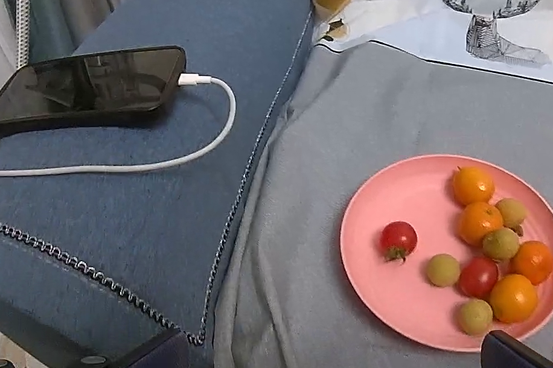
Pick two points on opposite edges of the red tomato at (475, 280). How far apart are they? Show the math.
Real span ≈ 3.4 cm
Endpoints: (466, 295), (490, 260)
Span in the image = √((490 - 466)² + (295 - 260)²) = 42 px
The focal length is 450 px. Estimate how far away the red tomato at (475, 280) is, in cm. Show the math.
Distance from the camera = focal length · real span / span in the image = 450 · 3.4 / 42 = 36.4 cm
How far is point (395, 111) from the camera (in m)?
0.488
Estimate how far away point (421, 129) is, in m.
0.475
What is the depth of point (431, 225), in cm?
39.2
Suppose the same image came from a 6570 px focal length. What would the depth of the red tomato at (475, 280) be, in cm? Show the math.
Distance from the camera = focal length · real span / span in the image = 6570 · 3.4 / 42 = 531.9 cm
